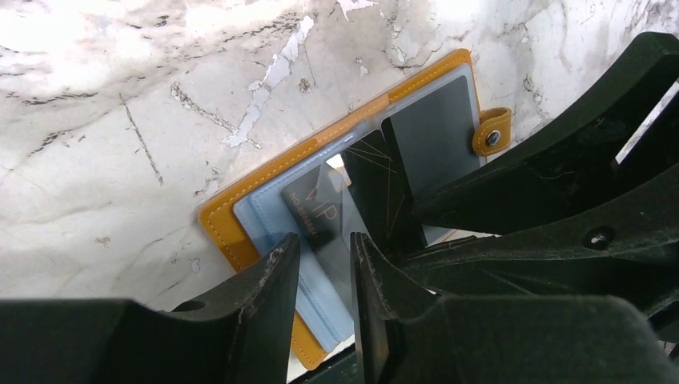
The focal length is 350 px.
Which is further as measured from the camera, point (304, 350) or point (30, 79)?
point (304, 350)

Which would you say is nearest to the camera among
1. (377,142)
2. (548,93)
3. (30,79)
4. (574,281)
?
(30,79)

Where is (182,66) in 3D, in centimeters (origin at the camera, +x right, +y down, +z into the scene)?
(-5.5, -4.4, 11.8)

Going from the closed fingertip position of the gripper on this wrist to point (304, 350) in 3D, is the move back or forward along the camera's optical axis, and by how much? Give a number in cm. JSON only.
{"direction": "forward", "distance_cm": 2.2}

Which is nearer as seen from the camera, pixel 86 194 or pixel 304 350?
pixel 86 194

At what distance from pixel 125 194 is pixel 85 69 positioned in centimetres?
4.1

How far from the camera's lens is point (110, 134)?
4.39 inches

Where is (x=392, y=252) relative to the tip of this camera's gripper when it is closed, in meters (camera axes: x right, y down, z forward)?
(0.033, 0.011, 0.032)

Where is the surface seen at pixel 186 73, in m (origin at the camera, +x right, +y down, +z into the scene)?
(-0.054, -0.043, 0.119)

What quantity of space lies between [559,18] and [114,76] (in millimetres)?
261

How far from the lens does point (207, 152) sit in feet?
0.425

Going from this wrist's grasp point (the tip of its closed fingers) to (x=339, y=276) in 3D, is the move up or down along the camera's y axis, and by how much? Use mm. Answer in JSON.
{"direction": "down", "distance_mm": 20}

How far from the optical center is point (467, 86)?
0.183m

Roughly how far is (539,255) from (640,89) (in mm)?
69

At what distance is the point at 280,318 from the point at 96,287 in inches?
2.83

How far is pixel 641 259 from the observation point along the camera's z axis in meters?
0.113

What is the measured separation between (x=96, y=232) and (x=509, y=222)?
0.167 meters

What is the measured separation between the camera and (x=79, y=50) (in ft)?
0.335

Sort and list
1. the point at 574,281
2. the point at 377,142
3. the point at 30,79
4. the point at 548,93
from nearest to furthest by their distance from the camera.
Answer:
the point at 30,79, the point at 574,281, the point at 377,142, the point at 548,93

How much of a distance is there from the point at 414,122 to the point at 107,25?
0.126m

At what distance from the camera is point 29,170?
0.103 m

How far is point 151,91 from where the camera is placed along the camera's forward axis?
0.376 ft

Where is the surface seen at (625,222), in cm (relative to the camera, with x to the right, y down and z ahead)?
(8.5, 0.8, 10.3)

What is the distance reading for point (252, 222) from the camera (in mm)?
139

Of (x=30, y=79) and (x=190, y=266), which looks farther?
(x=190, y=266)

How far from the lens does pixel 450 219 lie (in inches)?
6.83

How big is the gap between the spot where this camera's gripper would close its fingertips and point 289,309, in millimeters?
38
